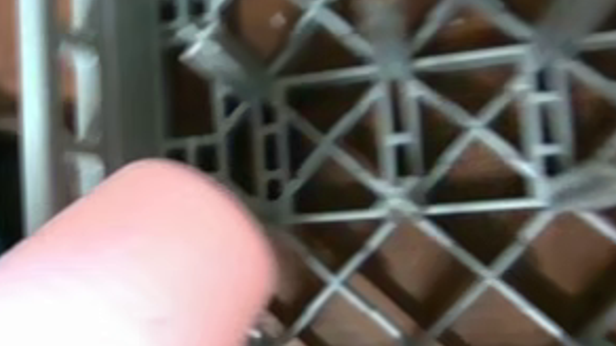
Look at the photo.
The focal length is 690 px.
| Euclidean the surface at <429, 241>–the surface at <507, 41> (cm) | 7.8 |
| the surface at <195, 20> vs the surface at <163, 241> farther | surface at <195, 20> |
| front-most of the surface at <507, 41>, the surface at <235, 268> | surface at <235, 268> |
